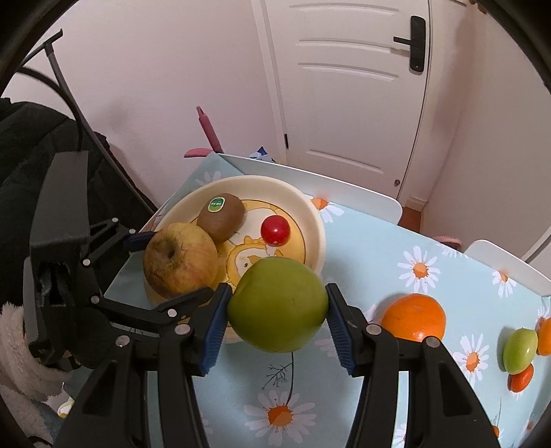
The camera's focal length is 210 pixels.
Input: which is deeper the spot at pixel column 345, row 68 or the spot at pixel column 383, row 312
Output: spot at pixel column 345, row 68
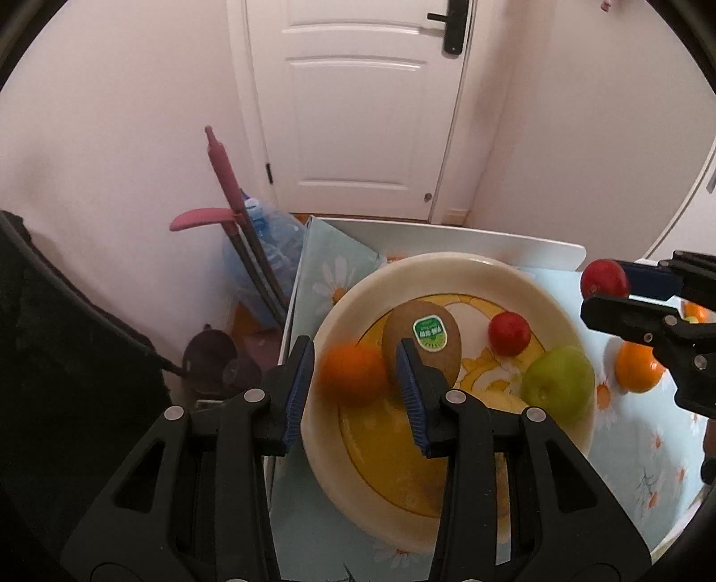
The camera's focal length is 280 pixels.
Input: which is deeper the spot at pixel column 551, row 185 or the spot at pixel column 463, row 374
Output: spot at pixel column 551, row 185
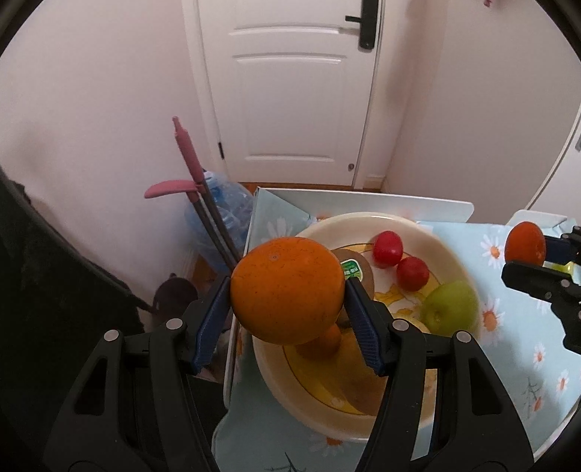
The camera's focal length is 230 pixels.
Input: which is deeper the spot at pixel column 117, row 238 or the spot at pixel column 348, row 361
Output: spot at pixel column 117, row 238
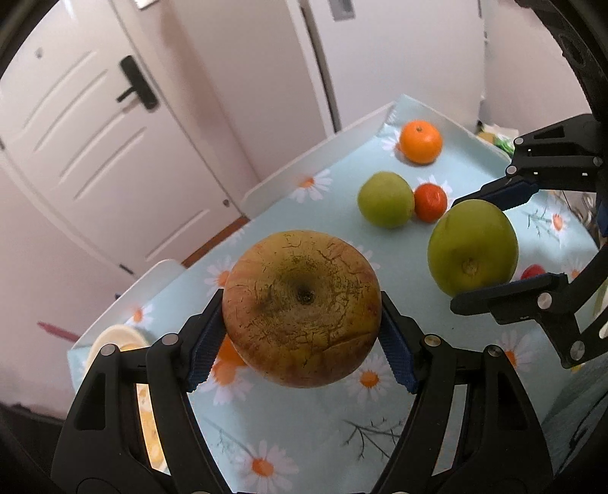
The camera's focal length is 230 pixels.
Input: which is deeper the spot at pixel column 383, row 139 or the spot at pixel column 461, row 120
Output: spot at pixel column 461, row 120
